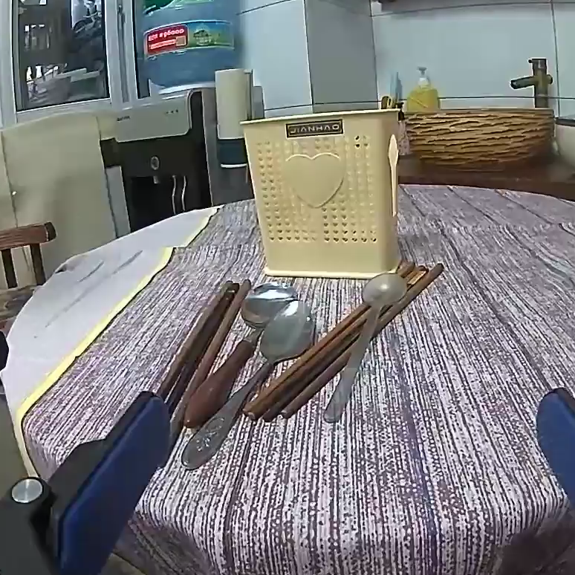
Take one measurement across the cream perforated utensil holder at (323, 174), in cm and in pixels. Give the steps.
Physical size ≈ 13.3 cm
Edges: (256, 203), (396, 191)
Apparent size = √((396 − 256)² + (203 − 191)²) = 141 px
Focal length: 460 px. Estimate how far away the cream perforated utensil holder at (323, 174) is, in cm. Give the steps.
Depth = focal length × physical size / apparent size = 460 × 13.3 / 141 = 43.4 cm
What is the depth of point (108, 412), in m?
0.240
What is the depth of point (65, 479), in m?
0.069
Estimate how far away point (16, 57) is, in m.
0.833
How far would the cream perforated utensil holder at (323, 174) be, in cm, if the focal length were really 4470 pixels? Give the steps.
Depth = focal length × physical size / apparent size = 4470 × 13.3 / 141 = 421.6 cm
